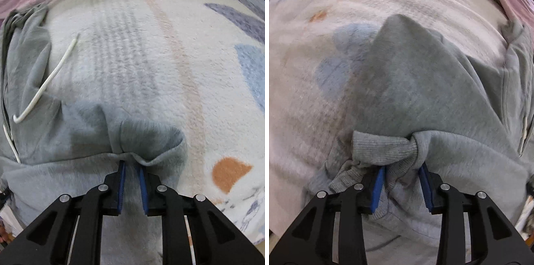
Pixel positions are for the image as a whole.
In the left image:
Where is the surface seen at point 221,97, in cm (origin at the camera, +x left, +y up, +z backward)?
(-8.3, 3.2, -9.2)

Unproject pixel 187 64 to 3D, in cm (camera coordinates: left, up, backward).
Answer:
(-5.1, 6.2, -9.5)

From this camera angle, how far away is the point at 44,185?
0.414 ft

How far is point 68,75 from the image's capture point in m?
0.115

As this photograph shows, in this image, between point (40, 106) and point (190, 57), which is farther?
point (40, 106)

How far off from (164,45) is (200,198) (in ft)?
0.423

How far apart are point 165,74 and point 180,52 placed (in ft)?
0.098

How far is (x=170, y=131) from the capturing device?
97 millimetres

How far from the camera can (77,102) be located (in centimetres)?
11.1

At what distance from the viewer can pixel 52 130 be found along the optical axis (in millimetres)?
118

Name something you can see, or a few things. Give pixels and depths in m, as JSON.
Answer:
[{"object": "sweatshirt", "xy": [140, 157], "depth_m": 0.103}, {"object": "blanket", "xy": [191, 81], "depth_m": 0.096}]

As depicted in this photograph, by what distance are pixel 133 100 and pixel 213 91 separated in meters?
0.075

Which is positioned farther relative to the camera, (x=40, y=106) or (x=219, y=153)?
(x=40, y=106)

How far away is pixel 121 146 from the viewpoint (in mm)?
104

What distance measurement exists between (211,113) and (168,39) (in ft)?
0.266

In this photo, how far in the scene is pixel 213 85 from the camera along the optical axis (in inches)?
3.64

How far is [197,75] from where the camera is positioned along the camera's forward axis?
9.4 centimetres
